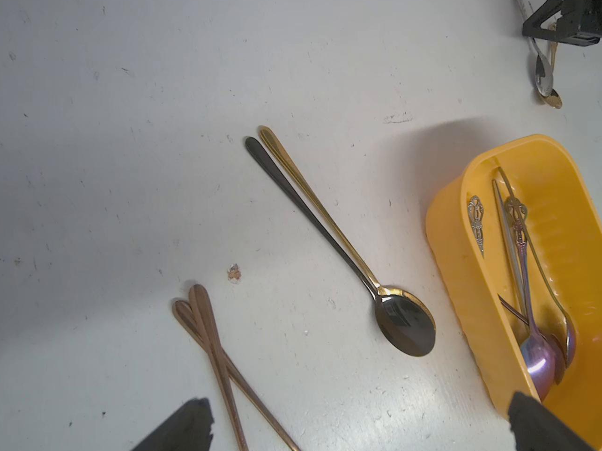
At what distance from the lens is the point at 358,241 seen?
27.2cm

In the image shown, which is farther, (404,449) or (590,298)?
(590,298)

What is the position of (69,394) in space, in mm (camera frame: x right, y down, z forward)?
(-132, 92, 203)

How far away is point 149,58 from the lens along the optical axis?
258 mm

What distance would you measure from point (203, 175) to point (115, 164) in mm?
55

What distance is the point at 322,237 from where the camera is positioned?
26.4cm

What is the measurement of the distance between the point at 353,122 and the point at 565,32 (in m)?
0.268

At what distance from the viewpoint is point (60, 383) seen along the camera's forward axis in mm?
203

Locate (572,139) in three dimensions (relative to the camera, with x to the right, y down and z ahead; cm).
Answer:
(37.9, -11.4, 39.3)

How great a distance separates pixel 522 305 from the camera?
0.983 ft

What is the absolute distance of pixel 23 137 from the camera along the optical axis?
0.226 metres

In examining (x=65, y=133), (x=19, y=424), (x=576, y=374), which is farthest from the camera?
(x=576, y=374)

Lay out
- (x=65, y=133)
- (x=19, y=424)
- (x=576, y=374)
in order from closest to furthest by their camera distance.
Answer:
(x=19, y=424), (x=65, y=133), (x=576, y=374)

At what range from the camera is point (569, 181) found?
28.7 centimetres

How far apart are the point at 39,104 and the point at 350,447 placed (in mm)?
310

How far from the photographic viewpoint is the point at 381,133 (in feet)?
0.994

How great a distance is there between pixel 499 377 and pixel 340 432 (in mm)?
137

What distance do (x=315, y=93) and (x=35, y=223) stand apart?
0.222m

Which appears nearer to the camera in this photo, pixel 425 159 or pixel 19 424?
pixel 19 424

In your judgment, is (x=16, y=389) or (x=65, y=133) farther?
(x=65, y=133)

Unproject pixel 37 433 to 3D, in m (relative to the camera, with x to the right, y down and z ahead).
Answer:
(-0.144, 0.108, 0.196)

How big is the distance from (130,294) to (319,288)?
130 mm

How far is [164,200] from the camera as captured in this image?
0.783ft
